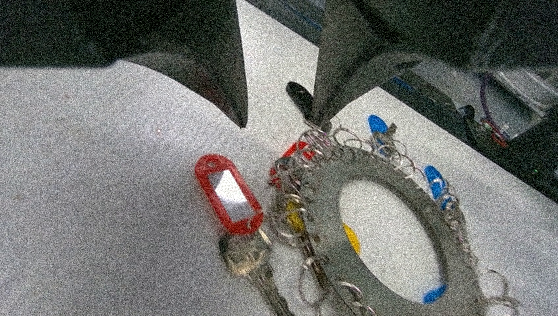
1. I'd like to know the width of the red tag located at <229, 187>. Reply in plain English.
Best guess: 0.8 in.
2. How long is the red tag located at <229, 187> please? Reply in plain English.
1.8 in end to end.
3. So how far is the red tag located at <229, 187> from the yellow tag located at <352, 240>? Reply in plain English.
About 3.1 in.
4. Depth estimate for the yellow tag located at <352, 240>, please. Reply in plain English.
Around 6.6 in.
